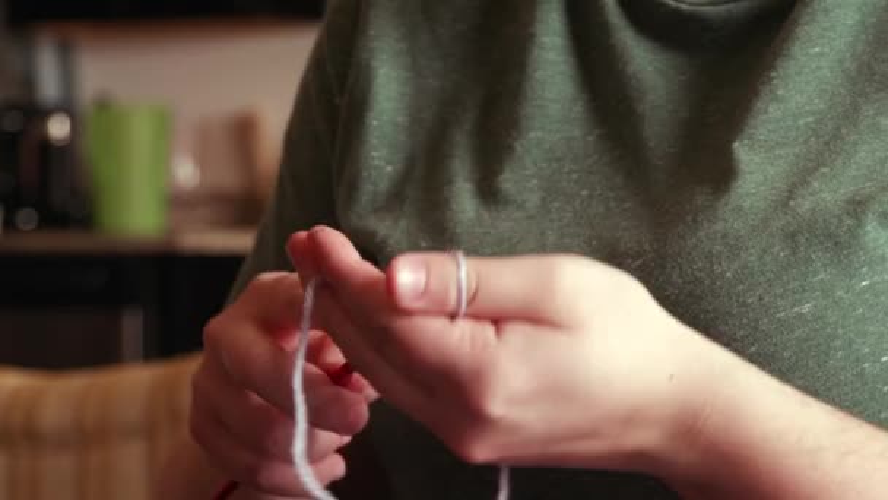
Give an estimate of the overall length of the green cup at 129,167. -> 0.14 meters
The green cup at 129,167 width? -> 0.08 meters
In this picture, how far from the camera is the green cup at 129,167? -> 1.88 meters
